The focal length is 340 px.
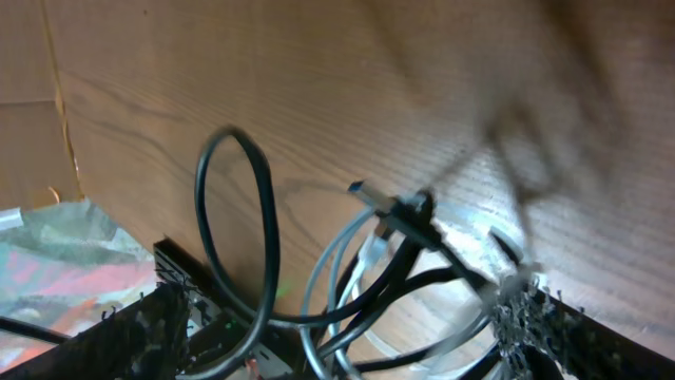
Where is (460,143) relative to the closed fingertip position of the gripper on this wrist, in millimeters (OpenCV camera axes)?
(79, -63, 119)

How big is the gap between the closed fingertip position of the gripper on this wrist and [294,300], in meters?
0.28

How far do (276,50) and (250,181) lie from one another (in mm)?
134

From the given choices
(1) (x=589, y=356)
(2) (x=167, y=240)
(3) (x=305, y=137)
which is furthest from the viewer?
(2) (x=167, y=240)

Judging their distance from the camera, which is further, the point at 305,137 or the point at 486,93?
the point at 305,137

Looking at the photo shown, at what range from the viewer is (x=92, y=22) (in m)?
0.48

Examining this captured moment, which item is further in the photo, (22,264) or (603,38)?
(22,264)

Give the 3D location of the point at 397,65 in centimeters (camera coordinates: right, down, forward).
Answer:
(4.2, -8.1, 22.6)

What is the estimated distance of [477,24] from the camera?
19.1cm

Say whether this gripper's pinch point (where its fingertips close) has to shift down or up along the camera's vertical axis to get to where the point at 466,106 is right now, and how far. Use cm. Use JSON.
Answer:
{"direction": "up", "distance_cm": 8.4}

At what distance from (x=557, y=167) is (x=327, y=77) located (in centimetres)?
16.5

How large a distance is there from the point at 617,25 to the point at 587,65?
19mm

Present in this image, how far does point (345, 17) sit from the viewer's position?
23.9cm

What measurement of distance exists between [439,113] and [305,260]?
192mm

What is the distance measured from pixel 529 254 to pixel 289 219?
0.21 meters

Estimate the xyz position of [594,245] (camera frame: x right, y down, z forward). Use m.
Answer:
(0.141, 0.031, 0.184)

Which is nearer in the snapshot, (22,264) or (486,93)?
(486,93)

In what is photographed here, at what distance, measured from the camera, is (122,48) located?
0.45 metres

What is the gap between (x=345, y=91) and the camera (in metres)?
0.26

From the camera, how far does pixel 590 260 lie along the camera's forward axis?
18.7 centimetres

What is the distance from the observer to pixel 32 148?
0.65m

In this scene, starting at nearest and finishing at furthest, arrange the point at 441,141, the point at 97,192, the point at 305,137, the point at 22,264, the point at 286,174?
the point at 441,141, the point at 305,137, the point at 286,174, the point at 97,192, the point at 22,264

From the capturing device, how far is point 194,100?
37.9 cm

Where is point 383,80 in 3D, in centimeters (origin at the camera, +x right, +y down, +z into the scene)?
(3.4, -7.4, 23.4)

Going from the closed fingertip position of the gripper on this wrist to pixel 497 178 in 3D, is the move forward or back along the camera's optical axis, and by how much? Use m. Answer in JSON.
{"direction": "forward", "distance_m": 0.111}

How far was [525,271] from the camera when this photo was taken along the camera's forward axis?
21.0 centimetres

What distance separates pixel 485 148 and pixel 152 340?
0.639ft
